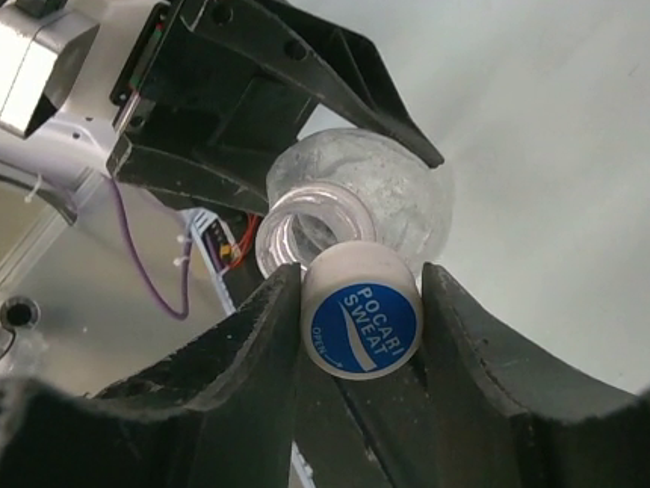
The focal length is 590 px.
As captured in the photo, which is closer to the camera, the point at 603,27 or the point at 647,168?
the point at 647,168

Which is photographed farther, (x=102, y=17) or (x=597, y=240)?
(x=597, y=240)

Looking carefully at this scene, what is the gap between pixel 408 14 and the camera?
0.568 metres

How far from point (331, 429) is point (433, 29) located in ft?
1.208

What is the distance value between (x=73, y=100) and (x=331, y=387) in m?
0.314

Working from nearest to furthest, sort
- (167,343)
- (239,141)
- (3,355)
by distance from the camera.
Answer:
(239,141) → (167,343) → (3,355)

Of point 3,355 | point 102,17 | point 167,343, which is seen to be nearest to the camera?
point 102,17

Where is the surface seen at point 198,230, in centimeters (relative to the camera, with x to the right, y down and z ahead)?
(-13.8, -1.6, 66.5)

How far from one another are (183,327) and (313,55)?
44.1 centimetres

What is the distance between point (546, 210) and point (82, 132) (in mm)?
371

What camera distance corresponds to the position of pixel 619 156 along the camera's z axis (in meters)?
0.396

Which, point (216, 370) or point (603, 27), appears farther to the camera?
point (603, 27)

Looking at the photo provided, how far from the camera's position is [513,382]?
73 mm

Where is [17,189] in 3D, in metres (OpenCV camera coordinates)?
(-0.416, -0.075, 0.826)

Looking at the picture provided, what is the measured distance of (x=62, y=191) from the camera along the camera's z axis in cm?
84.8

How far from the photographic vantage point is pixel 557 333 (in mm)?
389

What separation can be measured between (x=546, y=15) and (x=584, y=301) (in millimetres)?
243

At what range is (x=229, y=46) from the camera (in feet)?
0.773

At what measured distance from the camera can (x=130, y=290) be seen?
0.710 m

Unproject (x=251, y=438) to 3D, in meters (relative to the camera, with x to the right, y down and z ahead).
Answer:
(-0.009, 0.025, 0.078)

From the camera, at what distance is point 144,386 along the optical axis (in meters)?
0.075

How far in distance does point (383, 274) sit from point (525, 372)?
0.057 m

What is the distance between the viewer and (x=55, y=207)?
2.759 ft
